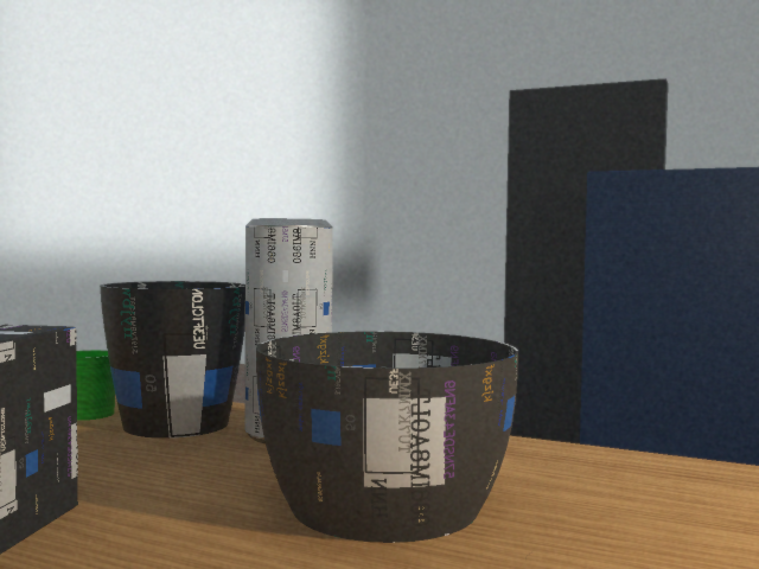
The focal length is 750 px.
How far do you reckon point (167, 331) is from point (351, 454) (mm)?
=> 196
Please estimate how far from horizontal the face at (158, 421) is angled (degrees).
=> 79
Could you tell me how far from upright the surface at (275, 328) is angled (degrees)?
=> 0
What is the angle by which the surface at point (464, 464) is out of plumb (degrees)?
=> 11
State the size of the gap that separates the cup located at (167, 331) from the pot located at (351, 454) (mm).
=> 95
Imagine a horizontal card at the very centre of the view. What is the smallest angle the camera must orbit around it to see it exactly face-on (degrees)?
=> 87
